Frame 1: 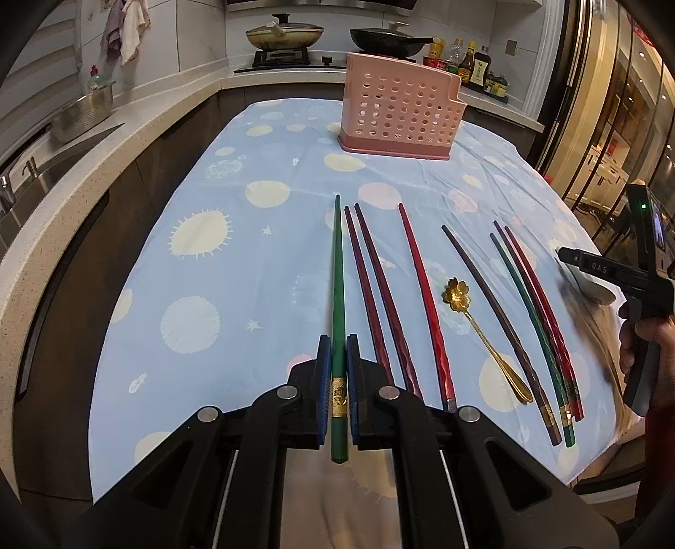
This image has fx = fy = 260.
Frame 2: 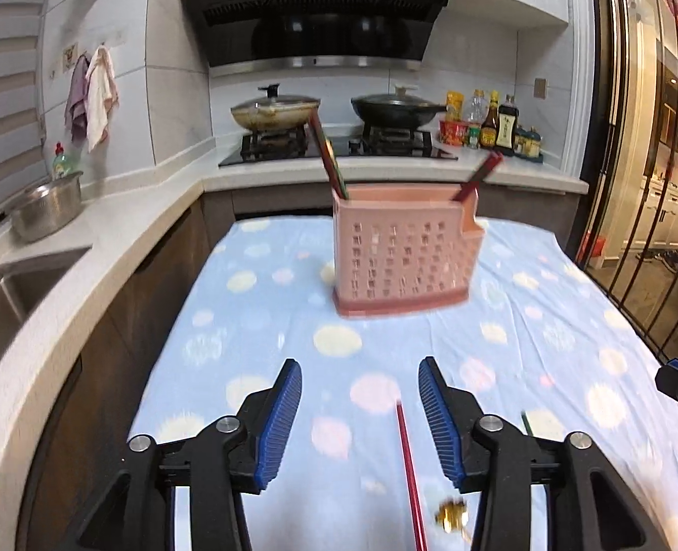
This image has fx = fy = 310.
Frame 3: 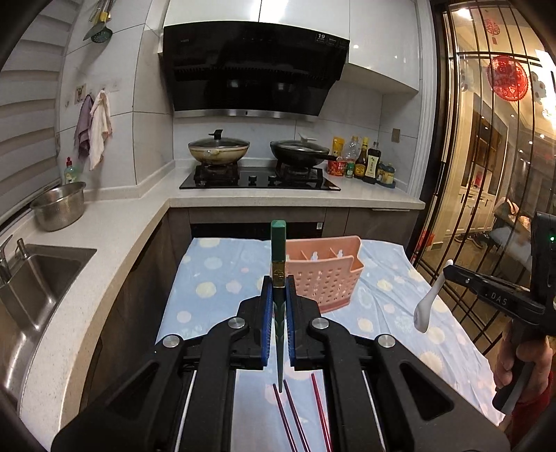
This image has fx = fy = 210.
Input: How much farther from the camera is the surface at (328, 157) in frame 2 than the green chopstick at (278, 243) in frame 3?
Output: 22.9 cm
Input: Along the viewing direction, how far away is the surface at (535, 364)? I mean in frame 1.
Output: Approximately 16.1 cm
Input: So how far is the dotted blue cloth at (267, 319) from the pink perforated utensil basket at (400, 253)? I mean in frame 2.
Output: Approximately 17.9 cm
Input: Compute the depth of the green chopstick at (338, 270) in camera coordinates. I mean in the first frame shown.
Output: Approximately 19.2 cm
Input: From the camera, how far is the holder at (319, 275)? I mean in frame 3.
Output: Approximately 36.0 cm
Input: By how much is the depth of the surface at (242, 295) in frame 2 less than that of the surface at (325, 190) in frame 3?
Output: 57.9 cm
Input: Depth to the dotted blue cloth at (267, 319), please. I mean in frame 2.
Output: Approximately 37.6 cm
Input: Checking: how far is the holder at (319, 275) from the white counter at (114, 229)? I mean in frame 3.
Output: Approximately 59.2 cm
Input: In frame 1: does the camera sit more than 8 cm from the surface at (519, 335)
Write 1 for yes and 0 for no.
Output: 1
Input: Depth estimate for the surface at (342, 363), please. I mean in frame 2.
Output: Approximately 31.9 cm
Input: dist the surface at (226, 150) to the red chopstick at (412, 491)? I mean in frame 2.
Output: Approximately 125.6 cm
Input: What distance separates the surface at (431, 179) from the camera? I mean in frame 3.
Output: Approximately 100.9 cm
